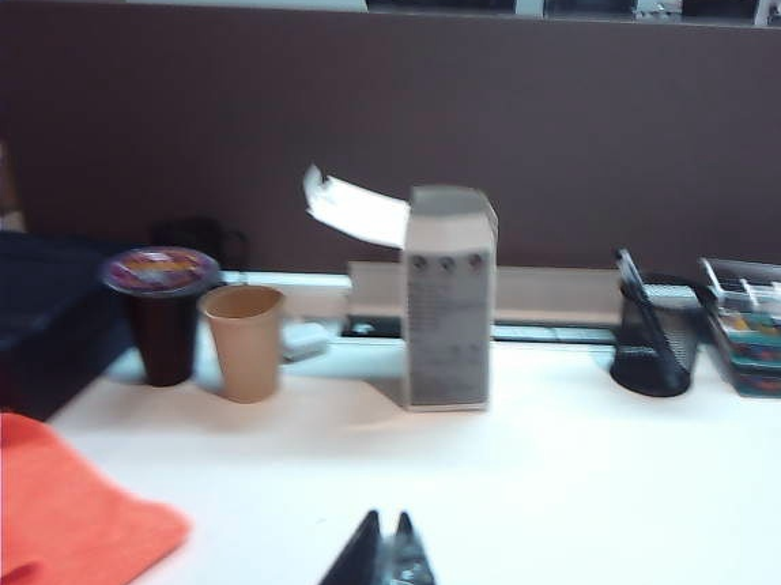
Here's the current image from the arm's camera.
Using the camera on the wrist, should the hand be nudged up or down to point right at the orange cloth at (79,538)?
Down.

Please report the left/right offset of the orange cloth at (79,538) from the gripper.
Left 24 cm.

Estimate the distance from the camera to the orange cloth at (79,538).
41 cm.

